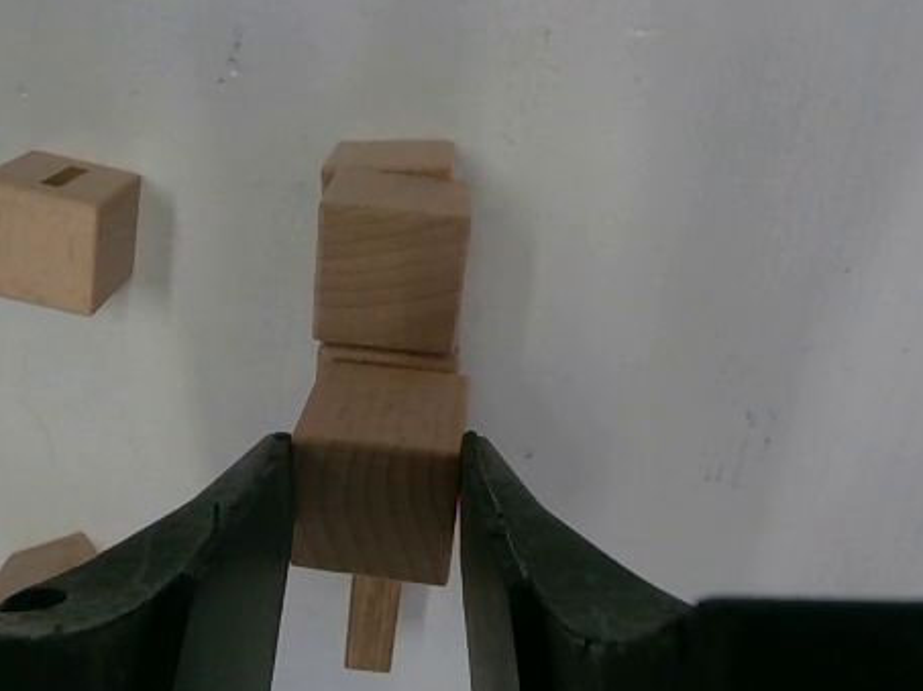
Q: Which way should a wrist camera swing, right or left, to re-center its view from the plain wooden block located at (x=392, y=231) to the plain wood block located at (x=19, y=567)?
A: left
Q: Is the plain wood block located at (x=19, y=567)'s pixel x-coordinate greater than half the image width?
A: no
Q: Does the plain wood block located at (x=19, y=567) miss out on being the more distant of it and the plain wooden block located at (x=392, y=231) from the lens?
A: no
